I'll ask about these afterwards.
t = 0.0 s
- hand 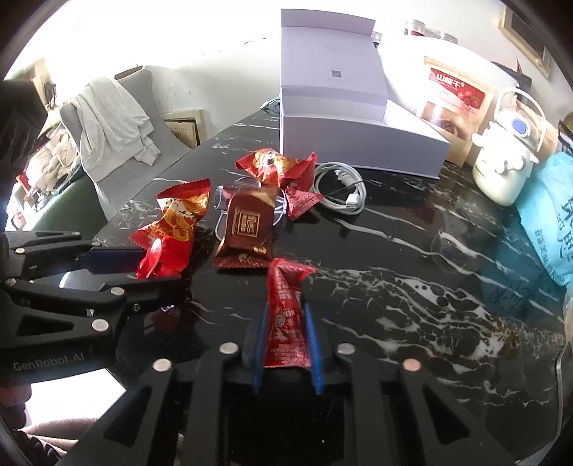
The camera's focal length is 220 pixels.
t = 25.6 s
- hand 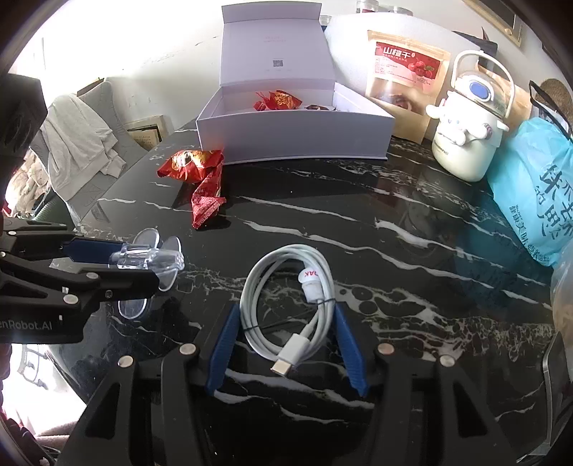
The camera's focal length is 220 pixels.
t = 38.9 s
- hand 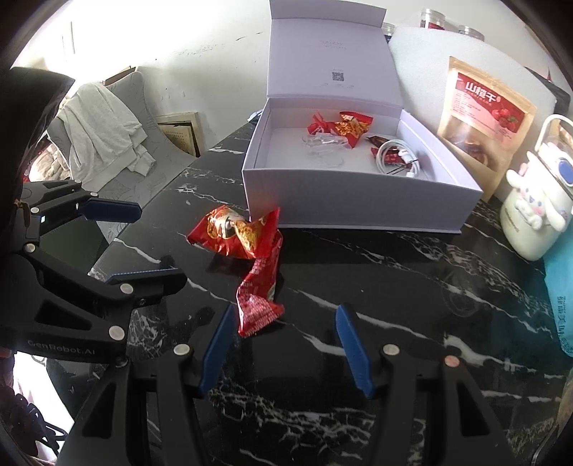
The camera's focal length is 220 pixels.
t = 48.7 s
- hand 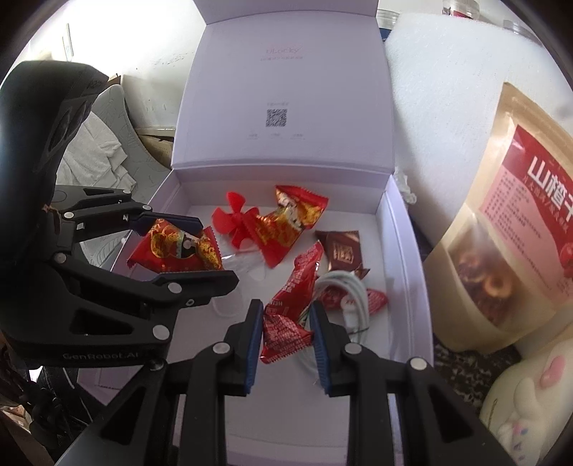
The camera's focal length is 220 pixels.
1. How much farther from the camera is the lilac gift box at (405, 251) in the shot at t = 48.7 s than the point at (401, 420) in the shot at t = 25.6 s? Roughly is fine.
4 inches.
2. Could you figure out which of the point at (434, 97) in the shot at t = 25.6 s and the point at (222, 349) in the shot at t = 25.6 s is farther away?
The point at (434, 97) in the shot at t = 25.6 s.
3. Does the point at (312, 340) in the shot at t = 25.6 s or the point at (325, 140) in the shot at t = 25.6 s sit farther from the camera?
The point at (325, 140) in the shot at t = 25.6 s.
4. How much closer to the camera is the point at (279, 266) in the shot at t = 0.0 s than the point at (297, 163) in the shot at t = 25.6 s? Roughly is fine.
4 inches.
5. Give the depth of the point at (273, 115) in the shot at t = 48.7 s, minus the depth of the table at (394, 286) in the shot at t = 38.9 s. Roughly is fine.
1 inch.
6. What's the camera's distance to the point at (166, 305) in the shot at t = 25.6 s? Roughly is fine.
~5 inches.
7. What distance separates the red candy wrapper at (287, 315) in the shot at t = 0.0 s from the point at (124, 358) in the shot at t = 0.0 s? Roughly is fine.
~5 inches.
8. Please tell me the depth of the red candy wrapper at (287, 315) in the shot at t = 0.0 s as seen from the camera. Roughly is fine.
~5 inches.
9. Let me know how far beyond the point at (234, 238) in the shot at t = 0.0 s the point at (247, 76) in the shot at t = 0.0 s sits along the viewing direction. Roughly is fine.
~18 inches.
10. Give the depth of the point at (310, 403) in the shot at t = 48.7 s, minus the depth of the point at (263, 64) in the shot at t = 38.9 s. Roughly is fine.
-14 inches.
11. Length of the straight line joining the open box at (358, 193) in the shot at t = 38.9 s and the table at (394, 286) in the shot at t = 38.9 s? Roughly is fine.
~3 inches.
